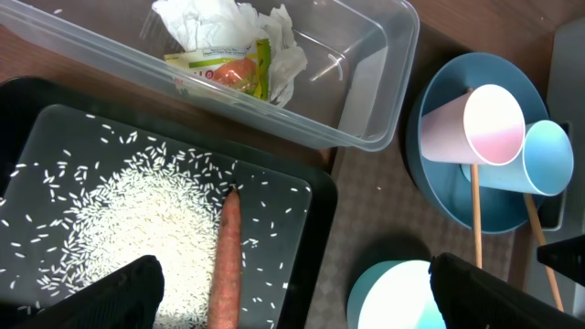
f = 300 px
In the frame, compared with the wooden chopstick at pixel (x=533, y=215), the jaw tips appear lower.
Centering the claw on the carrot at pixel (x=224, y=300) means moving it 6 centimetres to the left and 14 centimetres down.
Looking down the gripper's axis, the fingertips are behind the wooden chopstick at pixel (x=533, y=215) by 20 centimetres.
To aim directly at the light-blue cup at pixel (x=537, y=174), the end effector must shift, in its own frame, down.
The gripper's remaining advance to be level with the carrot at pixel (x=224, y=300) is 10 centimetres.
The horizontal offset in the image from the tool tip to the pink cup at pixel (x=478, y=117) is 19 centimetres to the right.
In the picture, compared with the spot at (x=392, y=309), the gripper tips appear higher.
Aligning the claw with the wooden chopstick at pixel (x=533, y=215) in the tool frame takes 27 centimetres to the right and 12 centimetres down.
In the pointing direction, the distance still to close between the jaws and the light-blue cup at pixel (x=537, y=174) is 21 centimetres.
